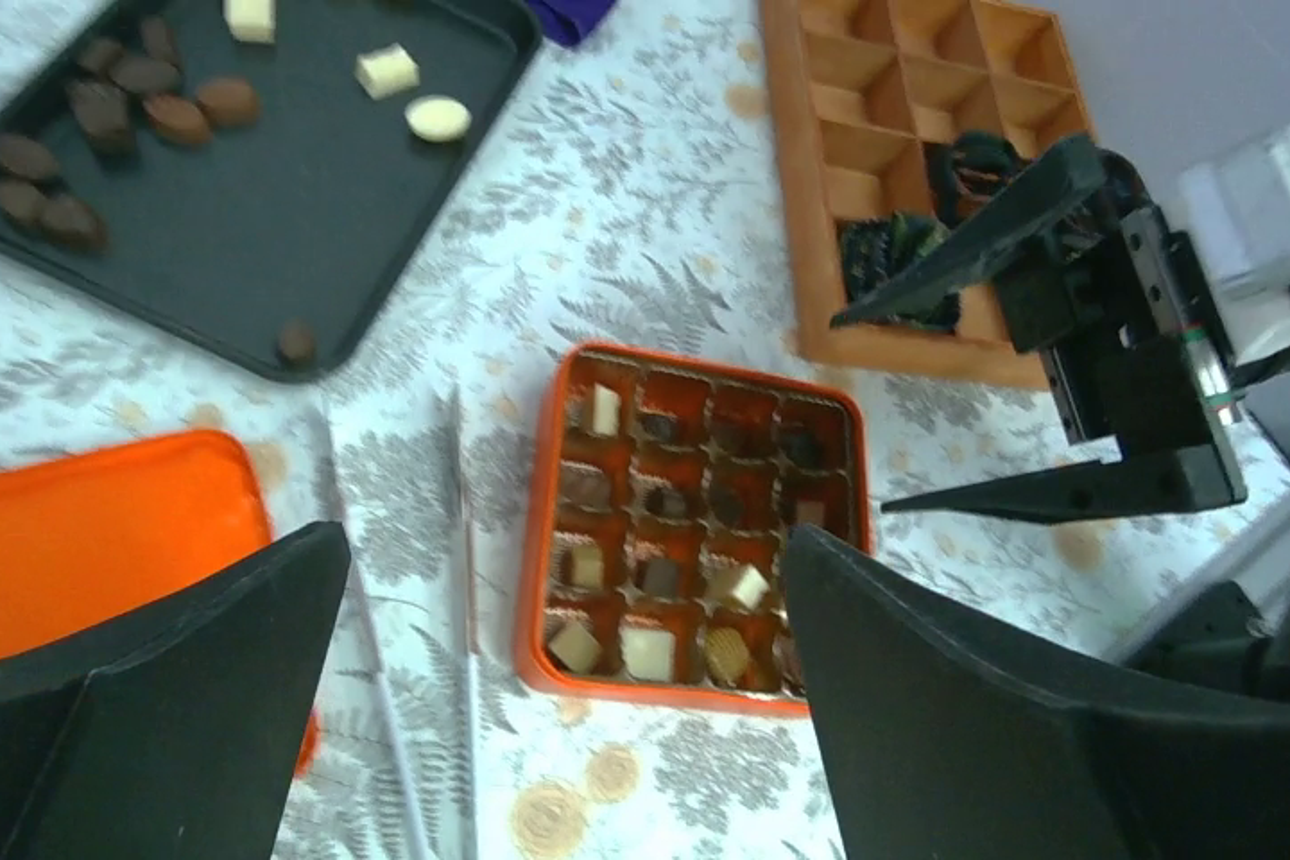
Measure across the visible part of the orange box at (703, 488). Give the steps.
Real size: about 19.0 cm
Endpoints: (679, 704), (718, 366)
Apparent size = sqrt((718 - 679)^2 + (704 - 366)^2) = 340 px
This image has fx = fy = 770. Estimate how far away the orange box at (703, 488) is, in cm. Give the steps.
Depth = focal length * real size / apparent size = 770 * 19.0 / 340 = 43.0 cm
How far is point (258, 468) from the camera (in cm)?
41.6
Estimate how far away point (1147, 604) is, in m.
0.528
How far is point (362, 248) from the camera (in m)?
0.475
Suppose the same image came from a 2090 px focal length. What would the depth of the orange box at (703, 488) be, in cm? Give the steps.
Depth = focal length * real size / apparent size = 2090 * 19.0 / 340 = 116.8 cm
